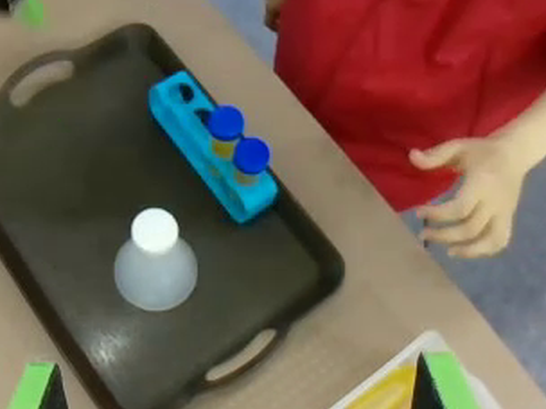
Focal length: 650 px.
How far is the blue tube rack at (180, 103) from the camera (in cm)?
68.5
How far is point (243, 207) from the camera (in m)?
0.652
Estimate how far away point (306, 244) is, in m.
0.682
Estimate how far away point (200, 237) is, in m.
0.680
